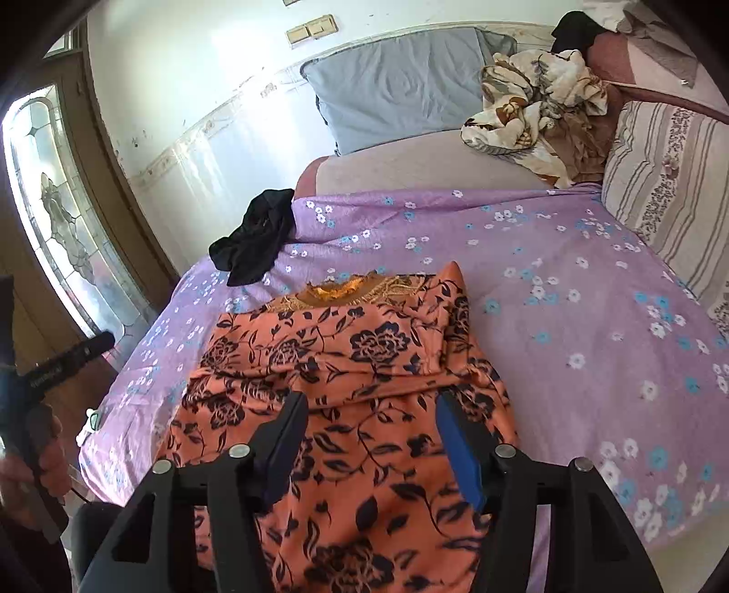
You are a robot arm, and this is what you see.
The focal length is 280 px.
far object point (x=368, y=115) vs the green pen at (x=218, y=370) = Not visible.
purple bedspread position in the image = (x=570, y=310)
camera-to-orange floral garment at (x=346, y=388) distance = 29 cm.
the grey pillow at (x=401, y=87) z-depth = 57 cm.
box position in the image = Not in frame.
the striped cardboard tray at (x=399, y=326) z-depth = Not in this picture.
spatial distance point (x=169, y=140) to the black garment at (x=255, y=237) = 76 cm.
